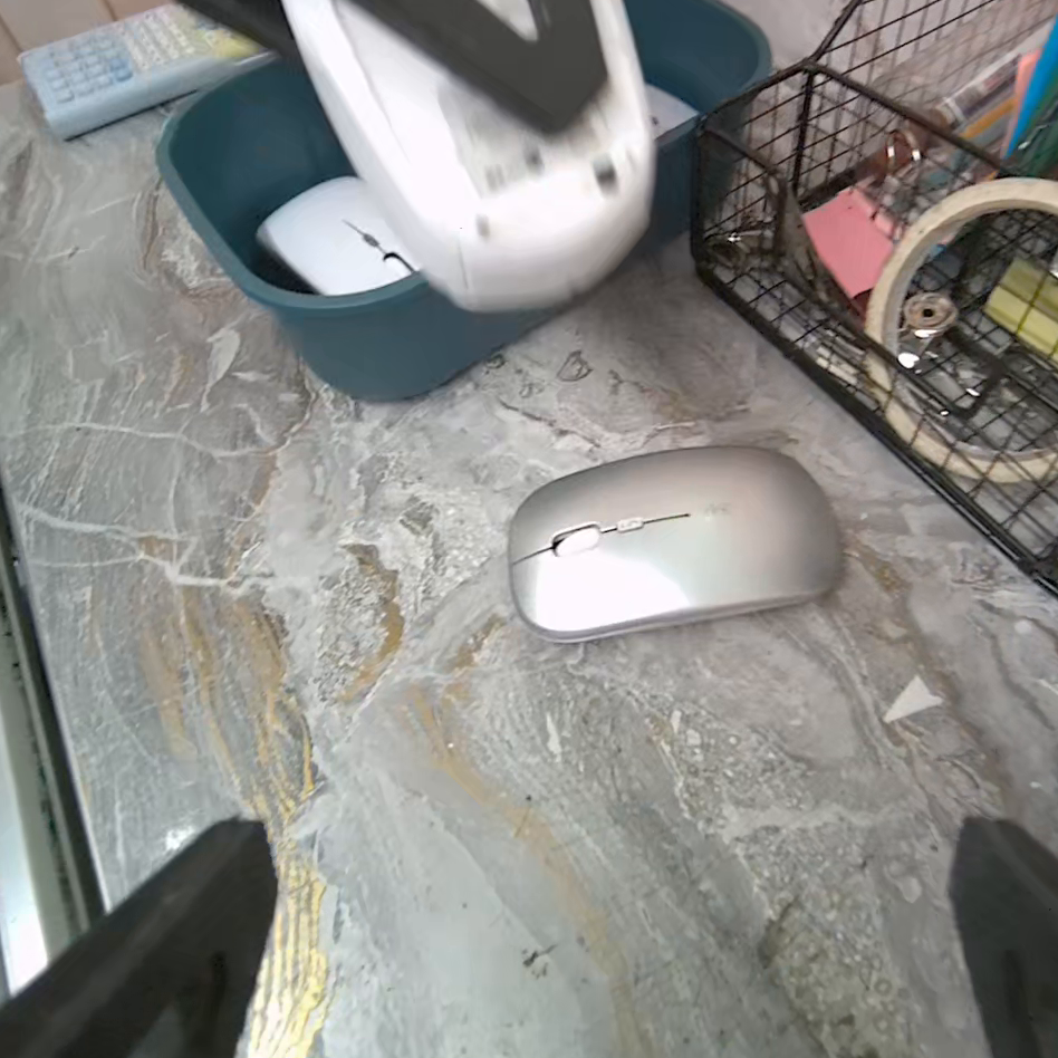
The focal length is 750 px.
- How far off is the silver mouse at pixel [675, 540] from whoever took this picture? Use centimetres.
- 24.2 cm
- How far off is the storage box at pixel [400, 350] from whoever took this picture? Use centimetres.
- 27.9 cm
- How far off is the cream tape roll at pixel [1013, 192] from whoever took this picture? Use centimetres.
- 24.5 cm
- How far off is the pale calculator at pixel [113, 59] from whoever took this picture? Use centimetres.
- 43.8 cm
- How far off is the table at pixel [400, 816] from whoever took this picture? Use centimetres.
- 22.2 cm
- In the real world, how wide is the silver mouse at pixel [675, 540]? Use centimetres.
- 5.7 cm
